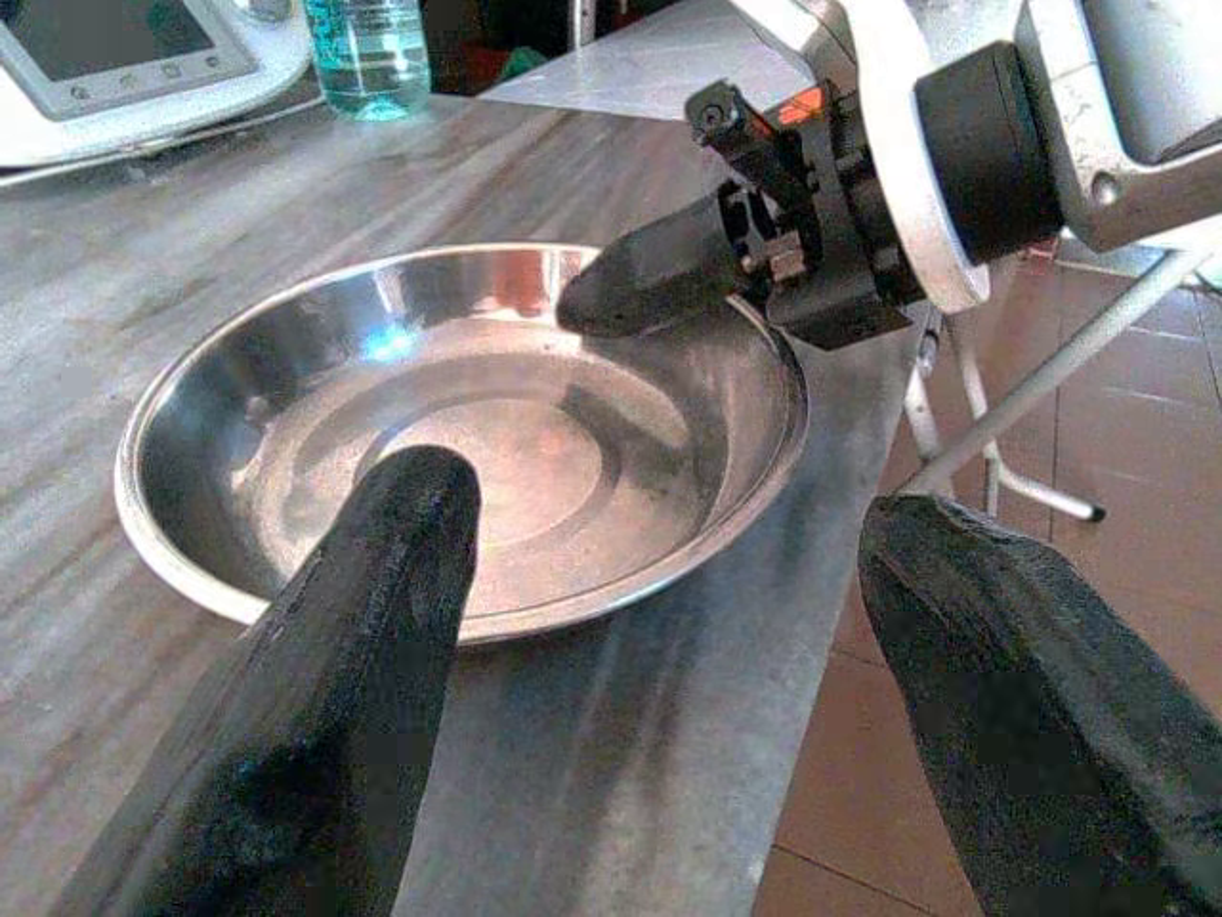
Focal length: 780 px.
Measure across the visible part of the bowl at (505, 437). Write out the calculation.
True size ≈ 16.1 cm
Edges: (118, 505), (804, 385)
Size in the image = √((804 − 118)² + (505 − 385)²) = 696 px
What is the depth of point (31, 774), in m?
0.146
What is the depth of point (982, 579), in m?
0.076
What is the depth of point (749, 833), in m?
0.139
